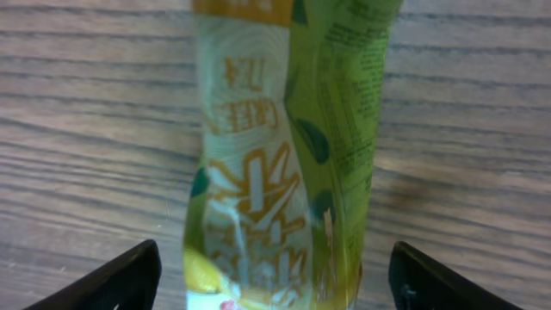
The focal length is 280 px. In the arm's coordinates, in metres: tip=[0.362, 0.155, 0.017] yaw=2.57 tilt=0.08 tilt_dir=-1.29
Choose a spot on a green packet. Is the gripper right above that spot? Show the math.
Green packet: pixel (325, 106)
Where the gripper would land: (276, 218)
Error right in the image ≈ 0.015 m
Error up in the image ≈ 0.050 m
Image right, in the arm's axes = (cos(yaw), sin(yaw)) = (cos(2.57), sin(2.57)) = (-0.841, 0.541)
Image up, in the arm's axes = (-sin(yaw), cos(yaw)) = (-0.541, -0.841)
Move = error right * image right + error up * image up = 0.015 * (-0.841, 0.541) + 0.050 * (-0.541, -0.841) = (-0.040, -0.034) m
New position = tip + move = (0.362, 0.155) + (-0.040, -0.034) = (0.322, 0.121) m
Distance to move = sqrt((-0.040)^2 + (-0.034)^2) = 0.052 m
Lined up (within 0.02 m)? 0.052 >= 0.02, so no
